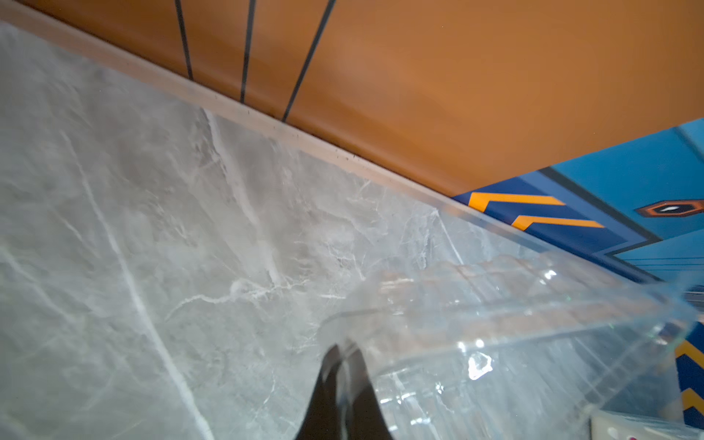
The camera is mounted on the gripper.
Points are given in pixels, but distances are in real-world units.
measured distance the spot at pixel (x=166, y=213) to the spot at pixel (x=105, y=412) = 9.9 cm
estimated depth of the spot at pixel (x=164, y=281) = 14.3 cm
estimated 3D distance, the spot at pixel (x=477, y=68) to the spot at pixel (x=583, y=34) = 4.4 cm
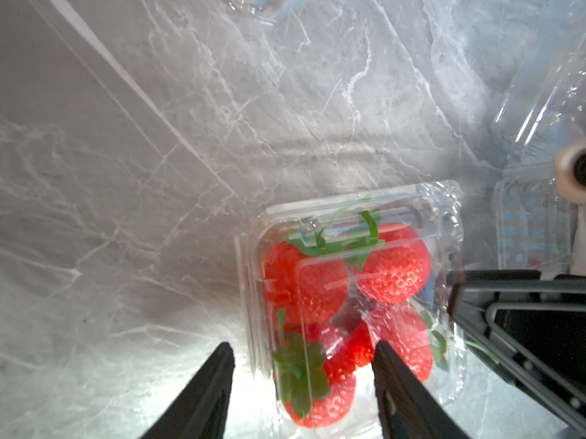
measured distance the filled container located at (x=445, y=198) to the spot at pixel (x=258, y=240) = 13.2 cm
estimated depth of the filled container located at (x=445, y=198) = 16.6 cm
estimated 3D distance, the spot at pixel (x=492, y=310) to the spot at pixel (x=419, y=36) = 15.7 cm
